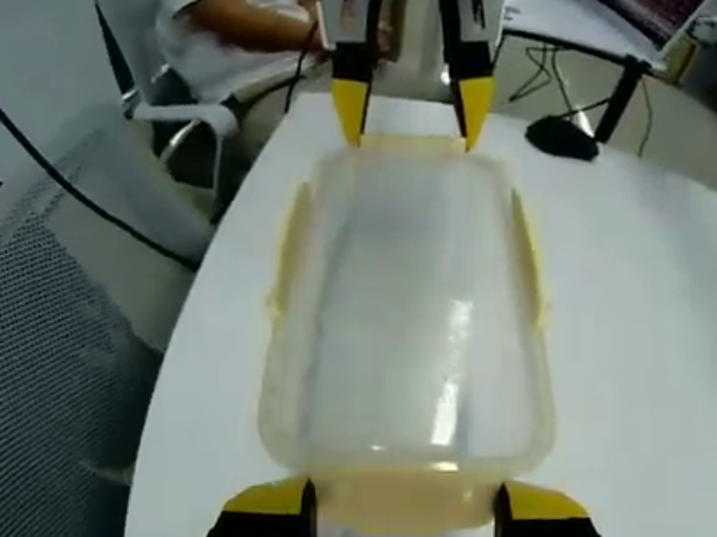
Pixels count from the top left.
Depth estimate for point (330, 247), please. Roughly 173 millimeters from the viewpoint.
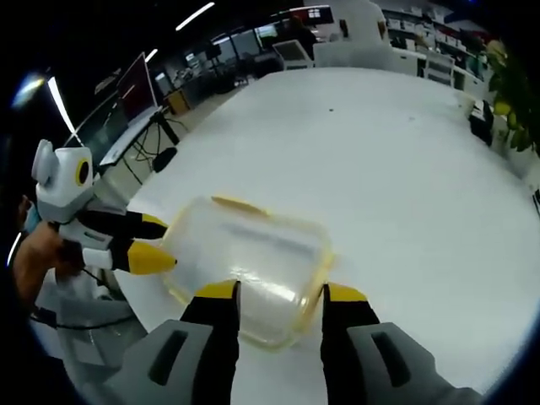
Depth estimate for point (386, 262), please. Roughly 164 millimeters from the viewpoint.
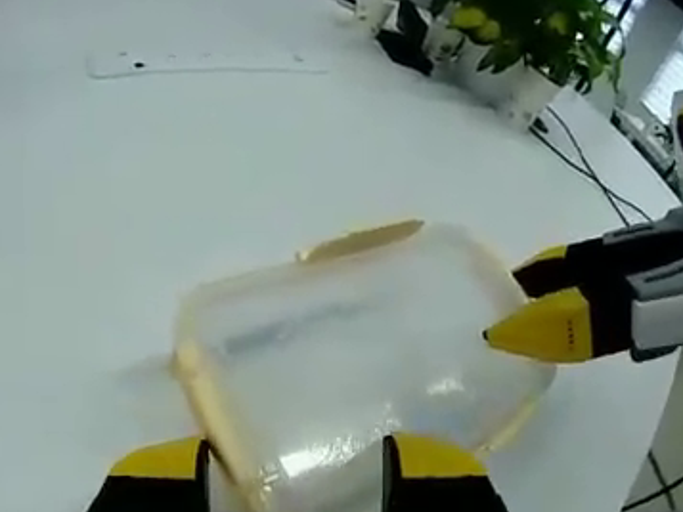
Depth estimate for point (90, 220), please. Roughly 216 millimeters from the viewpoint.
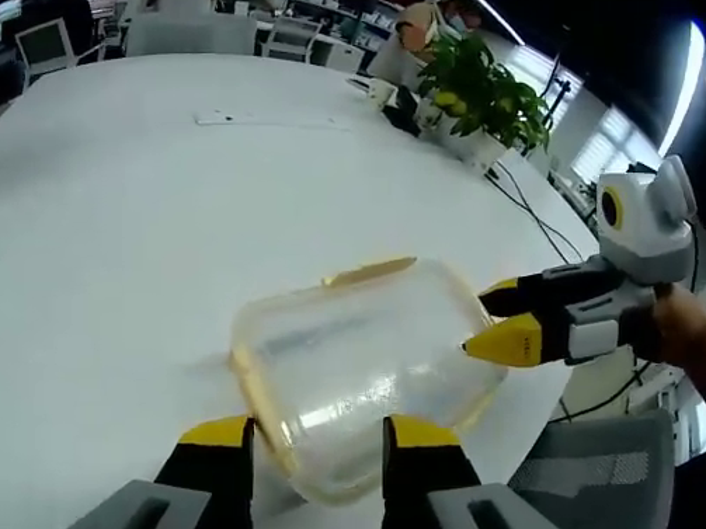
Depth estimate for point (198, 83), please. Roughly 477 millimeters from the viewpoint.
